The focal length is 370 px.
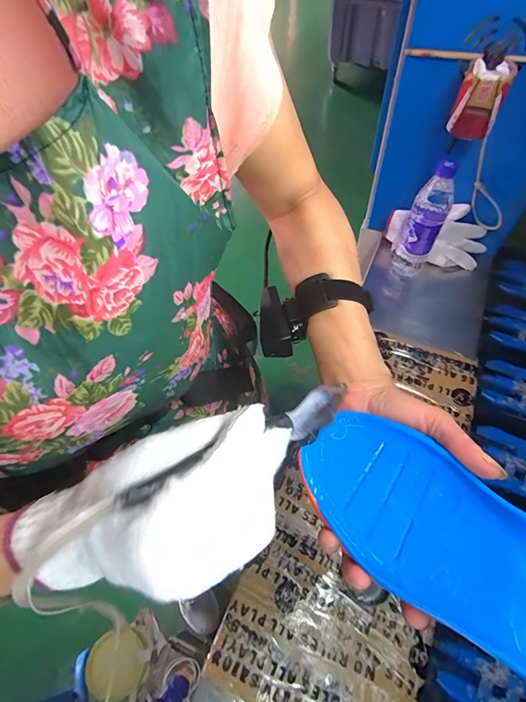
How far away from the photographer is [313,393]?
0.261m

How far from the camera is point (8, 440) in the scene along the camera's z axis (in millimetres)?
200

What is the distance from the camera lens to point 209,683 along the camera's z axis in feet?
1.432

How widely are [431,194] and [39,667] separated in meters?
1.503

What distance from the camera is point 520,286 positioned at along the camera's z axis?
785 mm

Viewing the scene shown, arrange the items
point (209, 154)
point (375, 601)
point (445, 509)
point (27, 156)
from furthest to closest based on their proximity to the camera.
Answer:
point (375, 601)
point (445, 509)
point (209, 154)
point (27, 156)

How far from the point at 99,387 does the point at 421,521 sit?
0.209 m

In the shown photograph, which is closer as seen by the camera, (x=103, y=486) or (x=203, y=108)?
(x=203, y=108)

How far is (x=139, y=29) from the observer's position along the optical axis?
0.143 metres

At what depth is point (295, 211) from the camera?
1.178 ft

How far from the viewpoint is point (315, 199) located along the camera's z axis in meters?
0.353

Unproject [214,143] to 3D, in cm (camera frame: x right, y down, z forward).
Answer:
(-2.6, -10.9, 19.7)

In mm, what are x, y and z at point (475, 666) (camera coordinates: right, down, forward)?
(262, 388, 459)

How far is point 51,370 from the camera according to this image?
0.592 feet

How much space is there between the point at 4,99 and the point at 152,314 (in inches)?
4.09

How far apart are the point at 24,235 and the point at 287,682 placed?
0.534 m

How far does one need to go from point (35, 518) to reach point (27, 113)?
0.205 m

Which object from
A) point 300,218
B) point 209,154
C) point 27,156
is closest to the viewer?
point 27,156

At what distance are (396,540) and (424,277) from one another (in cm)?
66.5

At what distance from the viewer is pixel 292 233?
36.5 centimetres

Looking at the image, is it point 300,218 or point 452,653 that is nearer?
point 300,218

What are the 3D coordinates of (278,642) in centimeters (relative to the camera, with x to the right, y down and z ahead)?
(1.8, 35.6, 45.6)

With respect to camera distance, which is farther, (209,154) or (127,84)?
(209,154)
